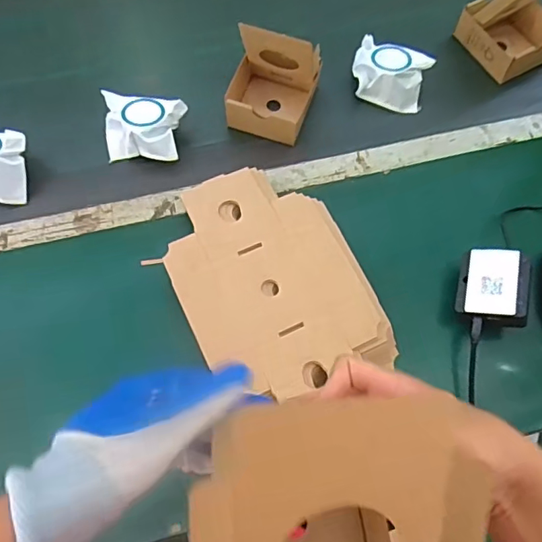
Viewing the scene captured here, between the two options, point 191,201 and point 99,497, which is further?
point 191,201

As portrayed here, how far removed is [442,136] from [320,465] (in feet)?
1.938

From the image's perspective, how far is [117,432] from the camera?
0.280m

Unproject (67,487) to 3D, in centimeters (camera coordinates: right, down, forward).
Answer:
(-10.4, 11.1, 26.3)

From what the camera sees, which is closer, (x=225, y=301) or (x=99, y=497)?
(x=99, y=497)

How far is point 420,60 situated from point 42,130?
526 millimetres

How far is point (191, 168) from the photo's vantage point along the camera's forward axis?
705 millimetres

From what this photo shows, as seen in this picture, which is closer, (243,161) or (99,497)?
(99,497)

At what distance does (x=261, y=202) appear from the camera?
62.1 cm

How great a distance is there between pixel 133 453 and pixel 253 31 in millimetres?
526

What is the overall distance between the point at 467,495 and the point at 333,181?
496mm

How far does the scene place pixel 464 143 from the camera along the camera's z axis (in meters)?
0.701

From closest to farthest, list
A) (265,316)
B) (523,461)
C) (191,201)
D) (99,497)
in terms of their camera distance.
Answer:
(99,497)
(523,461)
(265,316)
(191,201)

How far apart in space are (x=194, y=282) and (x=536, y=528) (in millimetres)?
391

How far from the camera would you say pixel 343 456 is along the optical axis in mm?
222

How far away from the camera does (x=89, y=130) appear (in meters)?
0.706

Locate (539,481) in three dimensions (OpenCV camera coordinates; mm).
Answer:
(154, 121, 295)

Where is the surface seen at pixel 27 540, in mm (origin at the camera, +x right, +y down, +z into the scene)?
(-119, 132, 252)

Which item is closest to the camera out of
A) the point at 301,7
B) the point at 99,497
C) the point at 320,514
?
the point at 320,514

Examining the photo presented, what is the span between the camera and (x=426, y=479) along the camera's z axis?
0.216m

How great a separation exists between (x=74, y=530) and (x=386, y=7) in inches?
31.81

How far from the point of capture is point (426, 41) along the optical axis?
797 mm

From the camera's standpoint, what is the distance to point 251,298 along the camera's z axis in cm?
57.1
